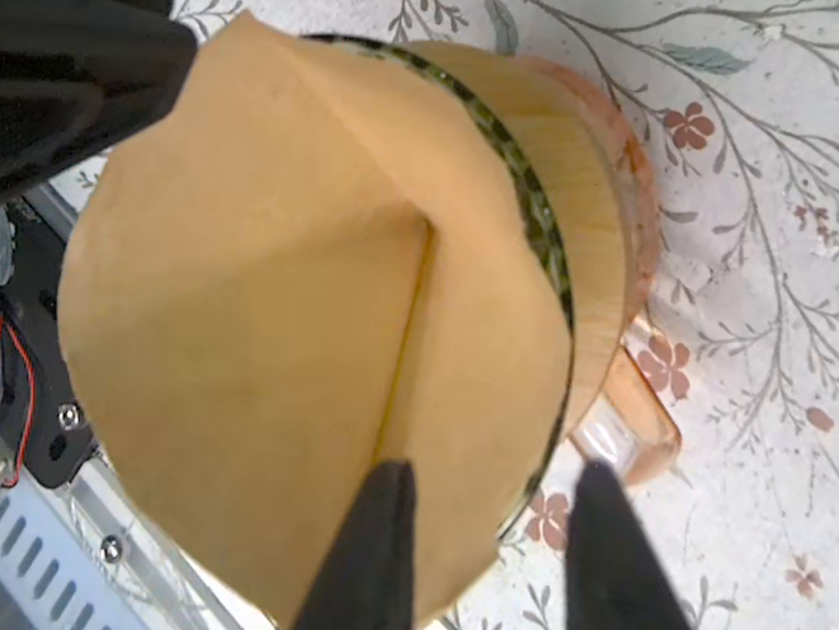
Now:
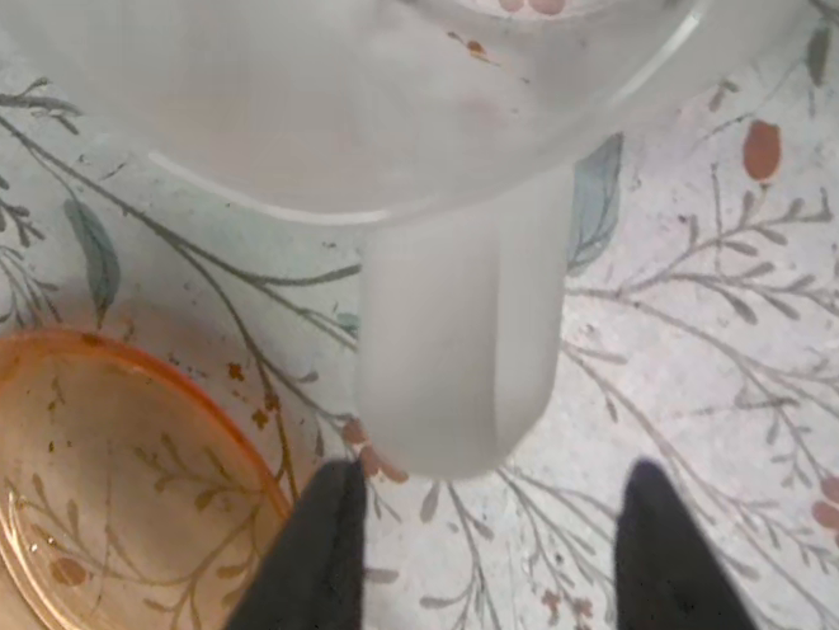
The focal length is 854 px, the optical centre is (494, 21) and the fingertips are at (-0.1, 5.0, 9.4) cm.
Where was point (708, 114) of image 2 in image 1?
out of view
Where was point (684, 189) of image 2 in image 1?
out of view
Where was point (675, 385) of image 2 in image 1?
out of view
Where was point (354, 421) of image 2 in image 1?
[671, 112]
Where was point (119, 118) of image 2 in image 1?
out of view
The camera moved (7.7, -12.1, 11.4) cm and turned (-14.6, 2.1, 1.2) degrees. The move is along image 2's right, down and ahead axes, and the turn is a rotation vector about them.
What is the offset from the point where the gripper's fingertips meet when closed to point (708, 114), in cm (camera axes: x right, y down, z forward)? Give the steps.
In image 1: out of view, so can't triangulate
Estimated depth ~ 14.3 cm
Right of the camera = (x - centre x) * depth / focal length = (708 - 494) * 14.3 / 854 = 3.6 cm
Down from the camera = (y - centre y) * depth / focal length = (114 - 21) * 14.3 / 854 = 1.6 cm
From the fingertips = (right, down, depth) - fingertips = (3.6, 1.6, 14.3) - (-0.1, 5.0, 9.4) = (3.7, -3.4, 4.9) cm
Is that point where the fingertips would close? no
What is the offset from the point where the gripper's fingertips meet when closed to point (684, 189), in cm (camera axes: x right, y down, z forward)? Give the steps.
In image 1: out of view, so can't triangulate
Estimated depth ~ 14.6 cm
Right of the camera ~ 3.3 cm
Down from the camera ~ 2.7 cm
From the fingertips = (right, down, depth) - fingertips = (3.3, 2.7, 14.6) - (-0.1, 5.0, 9.4) = (3.4, -2.3, 5.2) cm
Is that point where the fingertips would close? no
